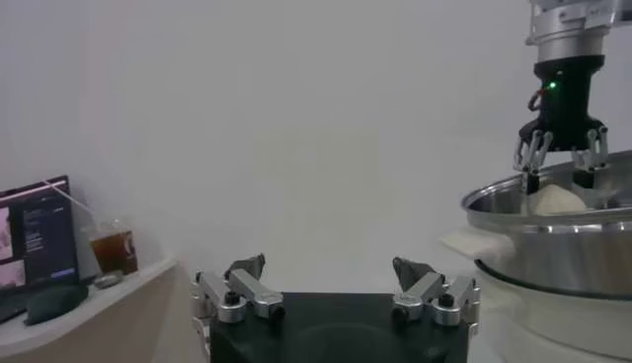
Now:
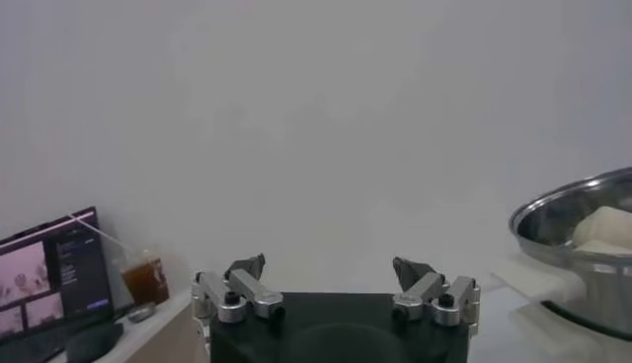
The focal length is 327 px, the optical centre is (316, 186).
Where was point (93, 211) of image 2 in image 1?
[65, 180]
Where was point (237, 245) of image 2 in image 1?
[210, 222]
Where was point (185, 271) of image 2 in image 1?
[155, 246]
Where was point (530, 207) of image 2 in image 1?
[483, 192]
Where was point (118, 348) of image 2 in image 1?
[79, 310]
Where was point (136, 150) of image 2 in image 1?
[115, 122]
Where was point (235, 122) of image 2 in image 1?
[217, 102]
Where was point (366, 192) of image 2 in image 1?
[339, 178]
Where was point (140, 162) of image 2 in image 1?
[118, 134]
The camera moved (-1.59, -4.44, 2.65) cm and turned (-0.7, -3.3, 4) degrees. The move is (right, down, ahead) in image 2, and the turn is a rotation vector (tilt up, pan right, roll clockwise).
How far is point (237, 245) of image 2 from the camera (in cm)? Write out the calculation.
Match in image 1: (210, 222)
Lens distortion: small
With the camera's turn undone = (210, 222) rotated by (0.7, 3.3, -4) degrees = (233, 224)
Parallax in y = 224 − 245 = -21 px
Pixels from centre = 224 − 186 = 38 px
Depth = (focal length × move down − pixels from centre × move ahead) / parallax = (327 × (-4.44) − 38 × 2.65) / (-21) = (-1451.88 − 100.7) / (-21) = -1552.58 / (-21) = 73.9 cm
